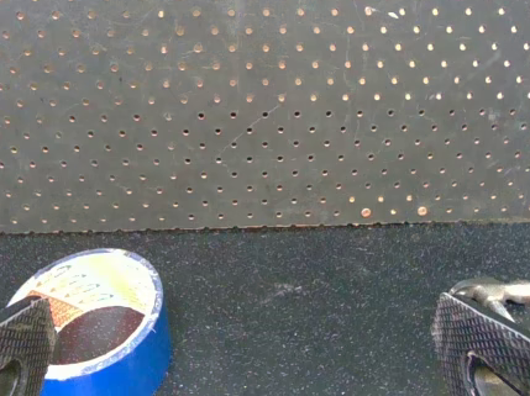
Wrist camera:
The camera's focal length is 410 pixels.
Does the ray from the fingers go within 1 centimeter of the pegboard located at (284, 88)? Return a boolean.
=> False
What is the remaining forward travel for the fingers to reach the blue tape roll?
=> Approximately 6.3 centimeters.
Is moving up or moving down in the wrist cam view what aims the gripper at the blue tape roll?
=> Camera frame says down.
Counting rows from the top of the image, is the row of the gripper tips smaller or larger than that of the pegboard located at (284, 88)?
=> The row number is larger for the gripper tips.
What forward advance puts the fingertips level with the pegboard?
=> About 24.1 centimeters.
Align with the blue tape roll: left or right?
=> Easy: left.
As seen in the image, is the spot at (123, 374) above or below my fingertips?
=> In the image, the spot at (123, 374) is below the fingertips.
